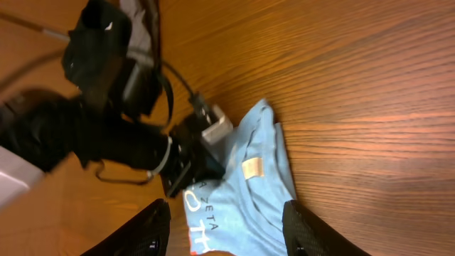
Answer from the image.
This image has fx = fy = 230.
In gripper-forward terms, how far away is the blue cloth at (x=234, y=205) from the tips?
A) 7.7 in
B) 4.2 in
A)
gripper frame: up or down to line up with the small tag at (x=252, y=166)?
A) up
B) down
B)
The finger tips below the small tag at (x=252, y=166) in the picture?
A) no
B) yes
B)
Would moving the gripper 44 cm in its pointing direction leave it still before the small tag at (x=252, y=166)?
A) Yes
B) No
B)
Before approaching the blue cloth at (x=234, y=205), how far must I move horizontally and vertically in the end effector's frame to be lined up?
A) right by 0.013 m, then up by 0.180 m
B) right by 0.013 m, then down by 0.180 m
B)
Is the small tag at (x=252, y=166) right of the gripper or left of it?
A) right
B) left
A)
